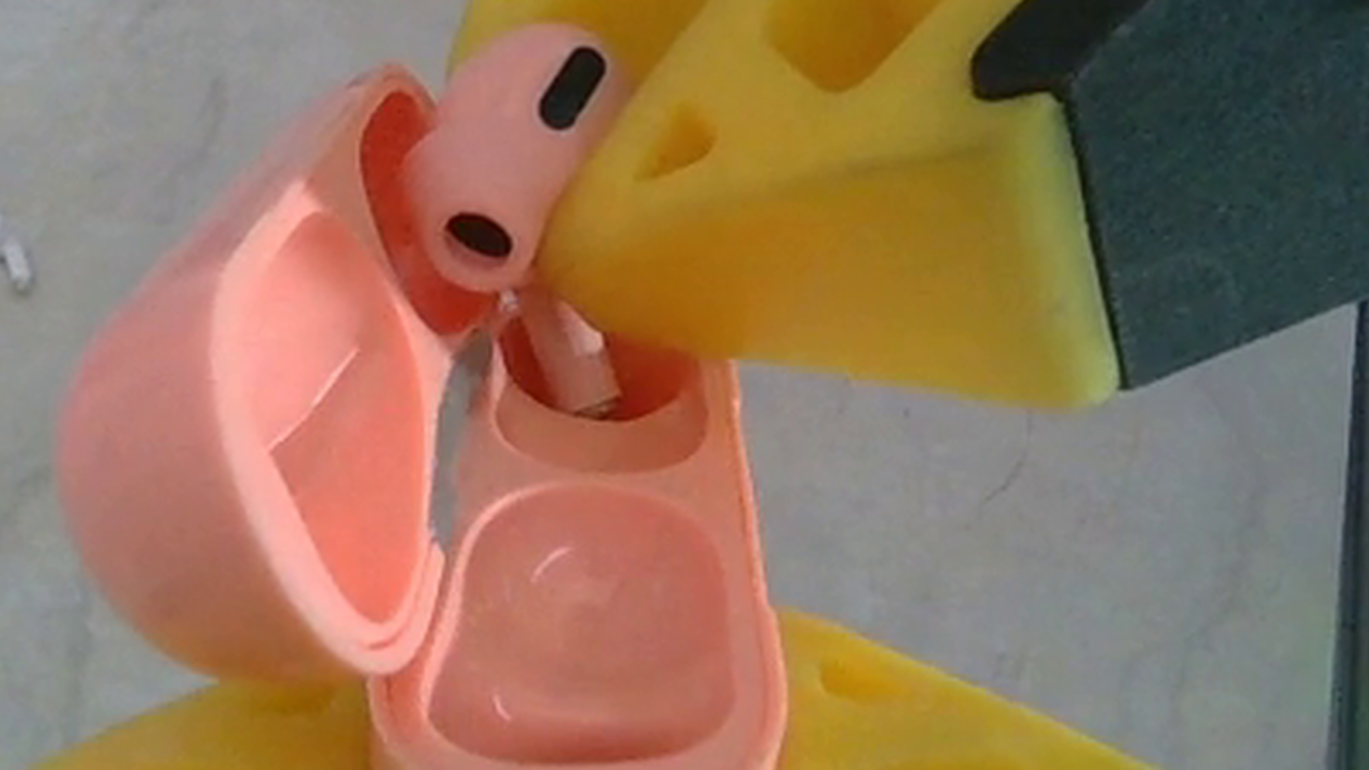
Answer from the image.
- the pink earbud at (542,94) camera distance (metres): 0.096
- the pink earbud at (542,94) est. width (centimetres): 1.0
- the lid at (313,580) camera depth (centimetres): 5.8
